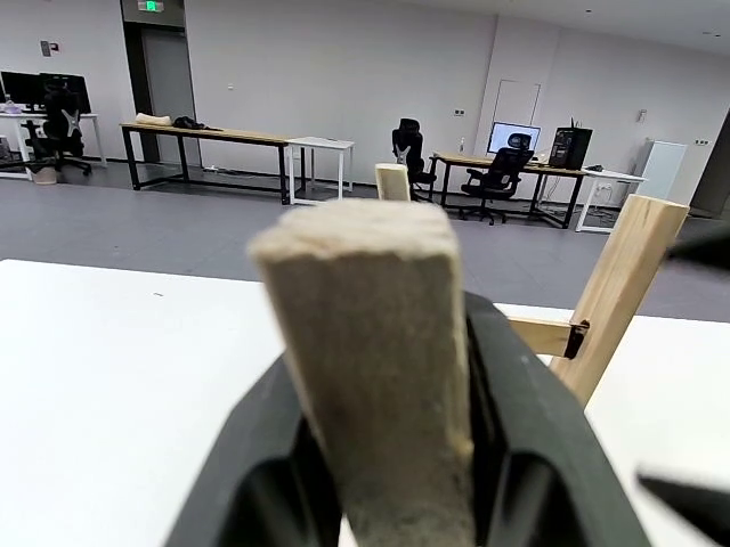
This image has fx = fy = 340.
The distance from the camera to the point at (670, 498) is 0.120 meters.
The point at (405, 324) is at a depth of 0.054 meters.
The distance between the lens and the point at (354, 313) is 0.054 meters.
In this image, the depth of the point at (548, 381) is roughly 0.061 meters.
